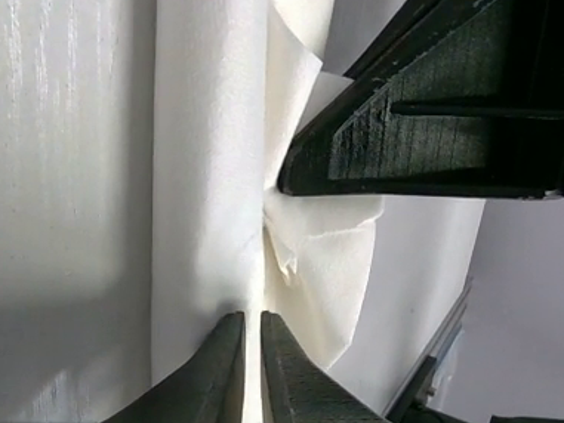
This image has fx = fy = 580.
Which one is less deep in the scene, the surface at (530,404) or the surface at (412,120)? The surface at (412,120), it seems.
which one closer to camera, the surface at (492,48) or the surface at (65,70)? The surface at (65,70).
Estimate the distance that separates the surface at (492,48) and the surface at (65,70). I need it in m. Looks like 0.118 m.
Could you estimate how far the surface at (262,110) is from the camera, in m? Roughly 0.134 m.
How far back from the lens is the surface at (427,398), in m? The camera is 0.583 m from the surface at (427,398).
